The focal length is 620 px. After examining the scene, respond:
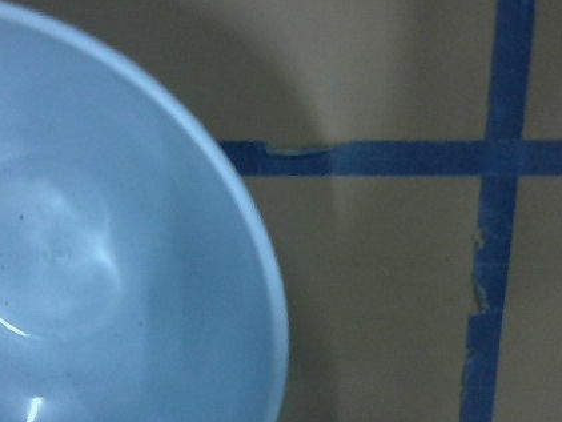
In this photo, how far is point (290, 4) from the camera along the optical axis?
0.17 metres

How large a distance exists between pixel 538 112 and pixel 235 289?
98 millimetres

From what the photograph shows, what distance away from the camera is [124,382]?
177 millimetres

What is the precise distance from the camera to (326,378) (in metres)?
0.19

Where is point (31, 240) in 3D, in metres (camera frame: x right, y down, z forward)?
(-0.072, 0.008, 0.175)

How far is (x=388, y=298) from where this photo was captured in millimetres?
187

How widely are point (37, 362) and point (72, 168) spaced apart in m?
0.06

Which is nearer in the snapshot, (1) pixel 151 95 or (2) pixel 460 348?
(1) pixel 151 95

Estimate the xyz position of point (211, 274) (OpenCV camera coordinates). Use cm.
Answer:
(-1.8, 1.7, 16.1)

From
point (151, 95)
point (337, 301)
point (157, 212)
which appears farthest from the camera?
point (337, 301)

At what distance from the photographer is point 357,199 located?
7.10 inches

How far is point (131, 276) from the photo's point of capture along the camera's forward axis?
0.580ft

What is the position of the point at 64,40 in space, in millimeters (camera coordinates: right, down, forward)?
(-44, -35, 126)

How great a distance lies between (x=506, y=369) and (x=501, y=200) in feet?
0.18

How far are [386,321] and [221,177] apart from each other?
0.263 feet

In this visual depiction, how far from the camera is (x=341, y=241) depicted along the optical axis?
7.20 inches

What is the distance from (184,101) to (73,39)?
0.05 m

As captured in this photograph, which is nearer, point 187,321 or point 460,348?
point 187,321

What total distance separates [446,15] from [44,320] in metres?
0.14

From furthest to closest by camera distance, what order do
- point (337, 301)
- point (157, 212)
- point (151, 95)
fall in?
point (337, 301)
point (157, 212)
point (151, 95)

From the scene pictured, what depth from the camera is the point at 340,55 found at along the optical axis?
0.17 metres

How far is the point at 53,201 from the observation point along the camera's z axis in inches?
6.79
